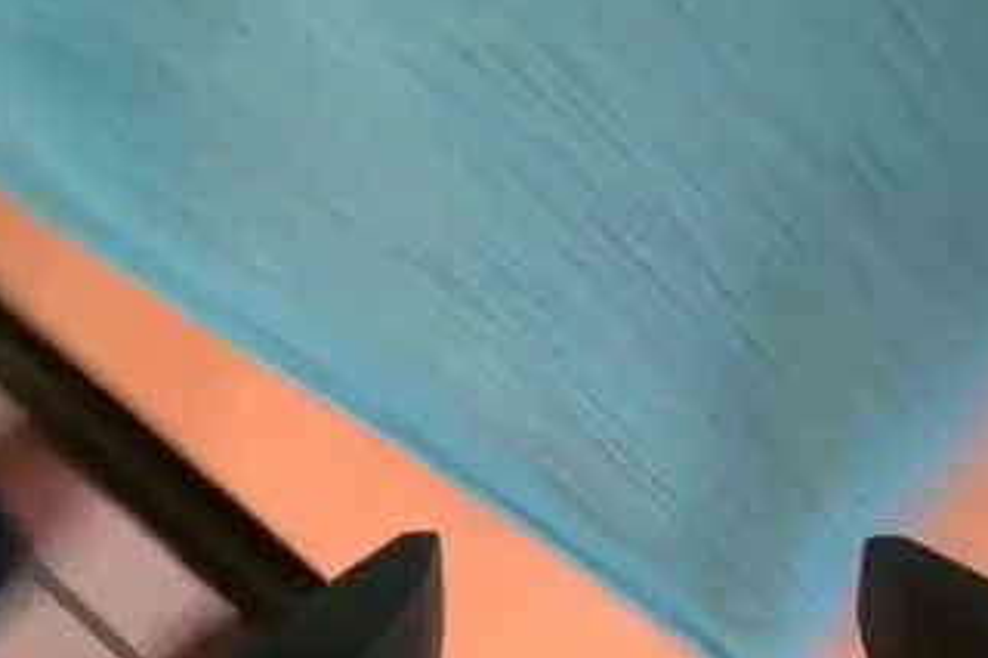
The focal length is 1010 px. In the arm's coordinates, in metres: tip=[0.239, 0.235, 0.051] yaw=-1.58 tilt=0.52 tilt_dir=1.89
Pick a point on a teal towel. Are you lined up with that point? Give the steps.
Teal towel: pixel (643, 149)
Where the gripper would land: (828, 352)
Offset right in the picture: about -0.032 m
Offset up in the picture: about 0.027 m
Picture right, in the arm's axes = (cos(yaw), sin(yaw)) = (cos(-1.58), sin(-1.58)) = (-0.009, -1.000)
Picture up, in the arm's axes = (-sin(yaw), cos(yaw)) = (1.000, -0.009)
Move = offset right * picture right + offset up * picture up = -0.032 * (-0.009, -1.000) + 0.027 * (1.000, -0.009) = (0.027, 0.032) m
New position = tip + move = (0.239, 0.235) + (0.027, 0.032) = (0.266, 0.267) m
Length of the move = sqrt(0.027^2 + 0.032^2) = 0.042 m
Lined up (within 0.02 m)? 0.042 >= 0.02, so no
